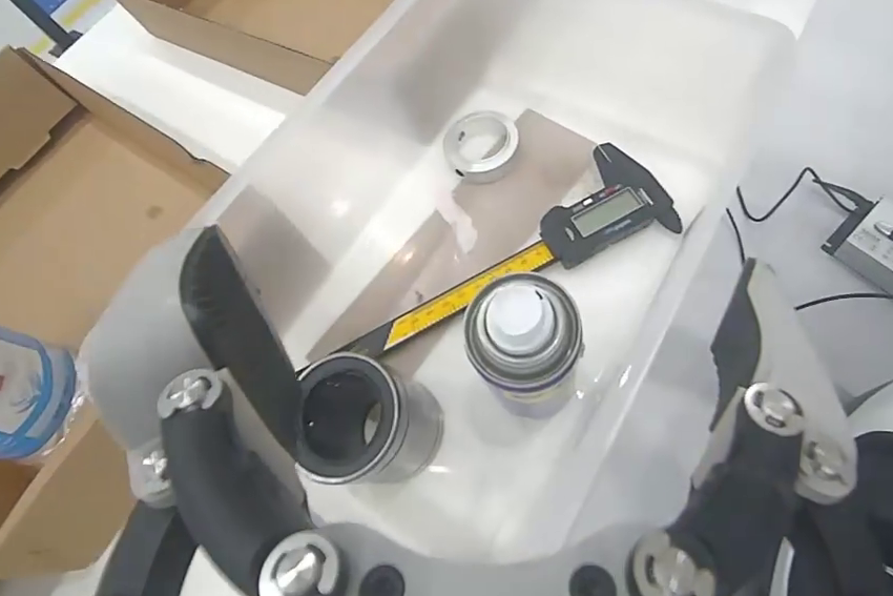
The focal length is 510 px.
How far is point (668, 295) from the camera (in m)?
0.186
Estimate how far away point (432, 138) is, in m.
0.350
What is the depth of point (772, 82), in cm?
22.7
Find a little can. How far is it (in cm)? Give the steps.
Pixel: (521, 343)
Edges: (465, 345), (583, 345)
Span in pixels = 583 − 465 = 118 px
Actual span ≈ 4.1 cm
Depth = focal length × actual span ÷ span in pixels = 510 × 4.1 ÷ 118 = 17.7 cm
